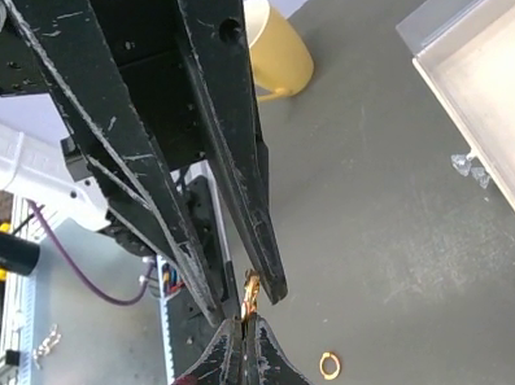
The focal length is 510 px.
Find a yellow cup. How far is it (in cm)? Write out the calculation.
Pixel: (280, 60)
Endpoints: (271, 5), (288, 94)
Apparent size = sqrt((288 - 271)^2 + (94 - 5)^2) = 91 px
Real size: about 10.3 cm
Distance from the camera = focal length * real size / apparent size = 510 * 10.3 / 91 = 57.7 cm
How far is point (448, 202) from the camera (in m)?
0.46
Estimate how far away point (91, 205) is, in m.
0.53
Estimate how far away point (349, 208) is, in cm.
52.9
